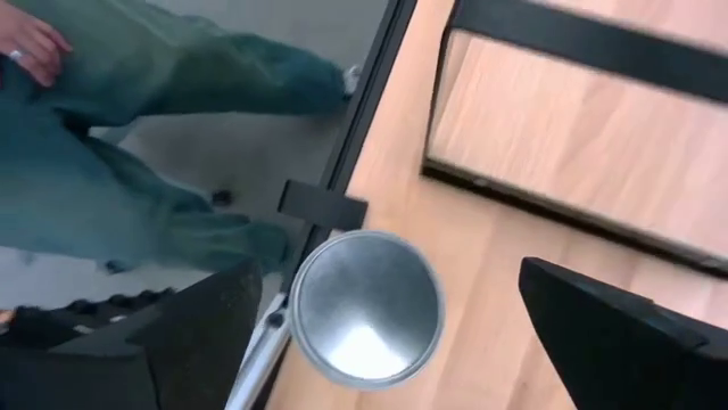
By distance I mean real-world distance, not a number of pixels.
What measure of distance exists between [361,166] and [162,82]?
19.51 inches

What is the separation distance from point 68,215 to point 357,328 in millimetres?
595

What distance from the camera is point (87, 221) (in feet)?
1.889

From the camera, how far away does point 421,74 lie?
0.838 feet

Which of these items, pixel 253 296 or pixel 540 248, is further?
pixel 540 248

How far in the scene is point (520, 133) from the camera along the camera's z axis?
0.705 feet

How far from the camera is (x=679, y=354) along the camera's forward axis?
62 millimetres

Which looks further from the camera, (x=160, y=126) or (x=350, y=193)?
(x=160, y=126)

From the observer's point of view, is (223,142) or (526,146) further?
(223,142)

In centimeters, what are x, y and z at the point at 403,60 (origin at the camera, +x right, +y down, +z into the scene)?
(2.9, -10.3, 25.9)

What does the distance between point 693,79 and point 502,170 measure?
0.395 ft

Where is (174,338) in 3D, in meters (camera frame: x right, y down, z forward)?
(-0.032, 0.022, 0.063)

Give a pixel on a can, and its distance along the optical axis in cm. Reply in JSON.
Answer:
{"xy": [366, 308], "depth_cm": 16.6}

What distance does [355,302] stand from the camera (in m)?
0.166

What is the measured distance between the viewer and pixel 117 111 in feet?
1.913

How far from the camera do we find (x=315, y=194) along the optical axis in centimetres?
25.6

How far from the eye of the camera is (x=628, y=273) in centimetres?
23.7

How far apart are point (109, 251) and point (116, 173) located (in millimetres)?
131
